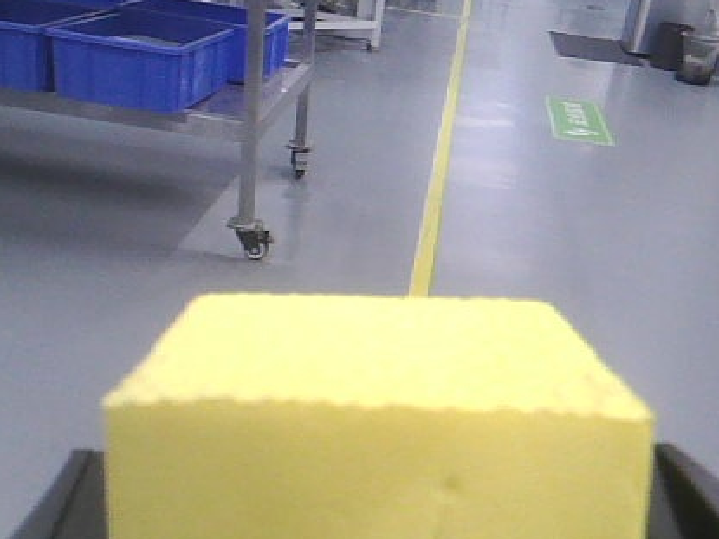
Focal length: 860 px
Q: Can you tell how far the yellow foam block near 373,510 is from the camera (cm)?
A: 7.7
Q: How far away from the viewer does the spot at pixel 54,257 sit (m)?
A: 2.250
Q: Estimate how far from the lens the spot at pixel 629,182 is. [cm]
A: 323.2
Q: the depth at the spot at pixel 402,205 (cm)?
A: 280.0
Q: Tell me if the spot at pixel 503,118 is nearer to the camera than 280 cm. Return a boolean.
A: False
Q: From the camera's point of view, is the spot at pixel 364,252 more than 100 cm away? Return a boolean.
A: True
